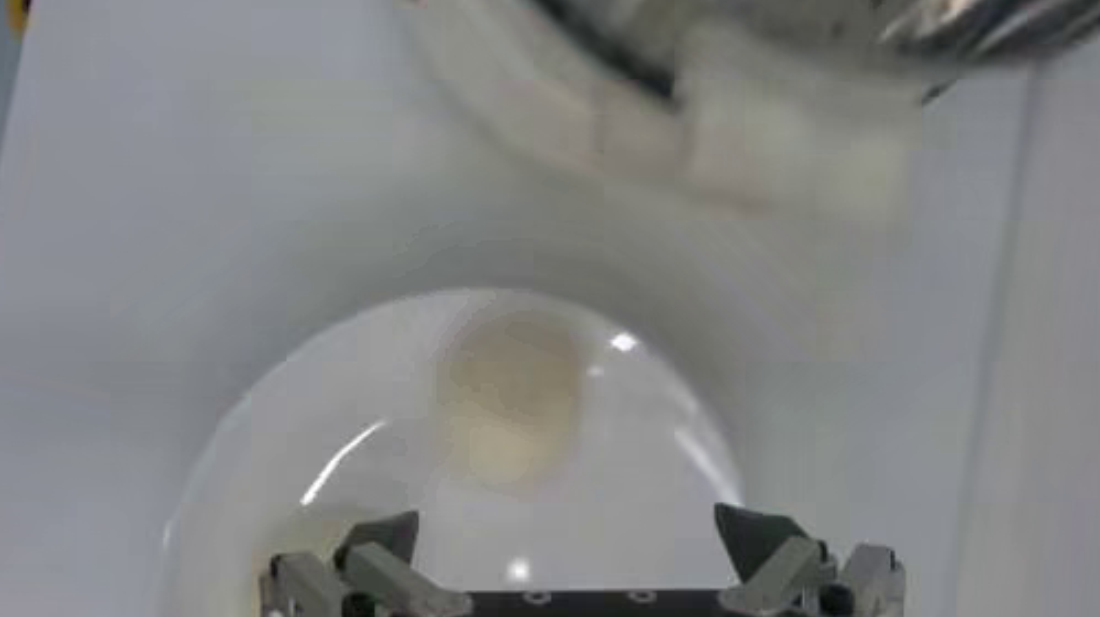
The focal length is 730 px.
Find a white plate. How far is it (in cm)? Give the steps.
Location: (325, 455)
Edge pixels: (161, 588), (693, 394)
Size in the image = √((693 − 161)² + (588 − 394)²) = 566 px
True size ≈ 28.0 cm
Depth = focal length × true size ÷ size in the image = 730 × 28.0 ÷ 566 = 36.1 cm
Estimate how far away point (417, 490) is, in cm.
37.9
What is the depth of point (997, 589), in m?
0.465
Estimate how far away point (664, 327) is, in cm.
42.2
